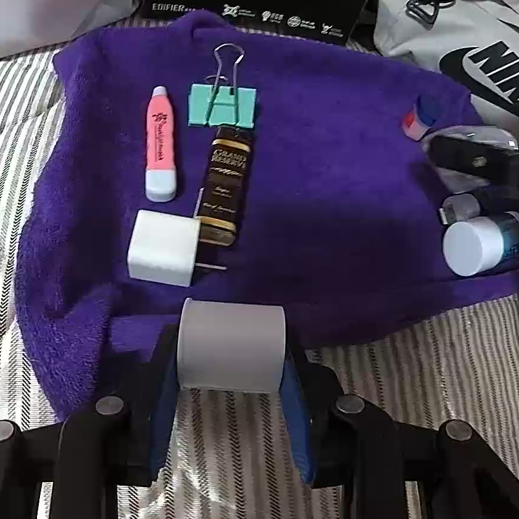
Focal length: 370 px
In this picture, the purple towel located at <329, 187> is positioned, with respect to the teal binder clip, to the right.
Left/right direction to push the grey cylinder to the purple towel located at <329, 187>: right.
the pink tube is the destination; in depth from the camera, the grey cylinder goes farther
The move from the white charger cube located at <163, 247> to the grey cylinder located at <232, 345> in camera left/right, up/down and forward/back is 2.9 centimetres to the right, 2.8 centimetres down and 5.0 centimetres back.
